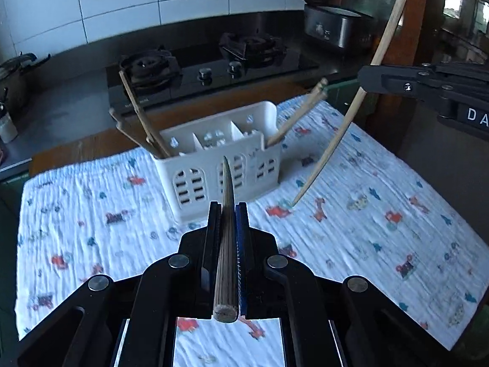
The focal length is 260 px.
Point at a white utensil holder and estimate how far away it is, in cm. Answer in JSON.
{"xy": [192, 179], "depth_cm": 34.4}
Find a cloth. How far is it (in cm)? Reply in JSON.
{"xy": [370, 219], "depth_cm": 38.1}
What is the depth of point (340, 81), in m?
0.90
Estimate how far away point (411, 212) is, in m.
0.38
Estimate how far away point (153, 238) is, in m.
0.38
